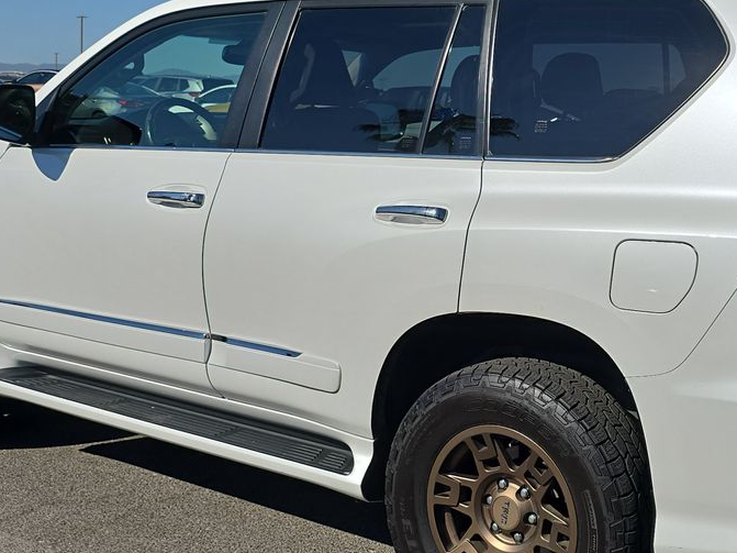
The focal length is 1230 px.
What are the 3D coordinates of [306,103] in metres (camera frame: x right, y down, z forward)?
(-0.20, -0.56, 4.00)

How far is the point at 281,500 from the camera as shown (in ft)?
15.3

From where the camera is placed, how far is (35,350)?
4722mm

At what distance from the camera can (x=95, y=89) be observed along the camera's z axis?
4.62 metres

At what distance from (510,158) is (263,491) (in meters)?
1.95

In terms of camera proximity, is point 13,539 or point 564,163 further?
point 13,539

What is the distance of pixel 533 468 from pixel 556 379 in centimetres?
26

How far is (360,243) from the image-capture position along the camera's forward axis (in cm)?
362

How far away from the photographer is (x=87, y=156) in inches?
179

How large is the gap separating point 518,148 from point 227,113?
121 cm

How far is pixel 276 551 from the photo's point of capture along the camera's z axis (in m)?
4.17

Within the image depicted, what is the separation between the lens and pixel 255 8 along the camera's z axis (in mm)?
4247

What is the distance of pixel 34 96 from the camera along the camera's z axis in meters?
4.76

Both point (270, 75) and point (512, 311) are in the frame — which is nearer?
point (512, 311)

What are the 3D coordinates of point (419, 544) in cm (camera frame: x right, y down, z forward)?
(15, 77, 354)

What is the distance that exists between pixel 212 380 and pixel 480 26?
146 cm

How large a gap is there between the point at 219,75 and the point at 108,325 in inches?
37.9

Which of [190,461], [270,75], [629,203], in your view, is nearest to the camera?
[629,203]

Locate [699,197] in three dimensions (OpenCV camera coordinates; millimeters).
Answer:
(819, -196, 2985)

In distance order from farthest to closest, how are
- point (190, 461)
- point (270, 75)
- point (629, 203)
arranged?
1. point (190, 461)
2. point (270, 75)
3. point (629, 203)

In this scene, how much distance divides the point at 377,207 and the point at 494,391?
686mm

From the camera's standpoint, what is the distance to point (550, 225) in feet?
10.5

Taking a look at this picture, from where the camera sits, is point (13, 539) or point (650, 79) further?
point (13, 539)
